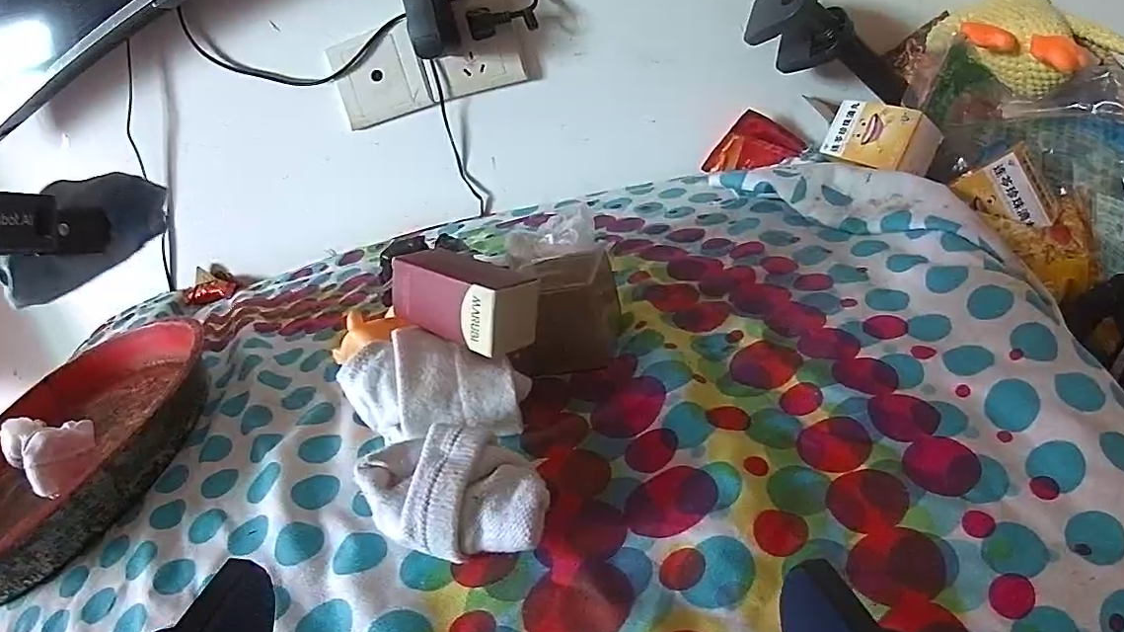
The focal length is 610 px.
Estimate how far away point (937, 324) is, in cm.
23.6
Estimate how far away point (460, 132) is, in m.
0.51
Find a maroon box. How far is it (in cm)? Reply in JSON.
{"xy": [482, 305], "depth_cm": 23.3}
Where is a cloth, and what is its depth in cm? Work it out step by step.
Position in the image: (455, 493)
Edges: (383, 532), (532, 465)
Span in pixels = sqrt((532 - 383)**2 + (532 - 465)**2) = 163 px
Physical span ~ 5.7 cm
Distance from the camera = focal length * physical span / span in pixels = 610 * 5.7 / 163 = 21.3 cm
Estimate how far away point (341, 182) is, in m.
0.55
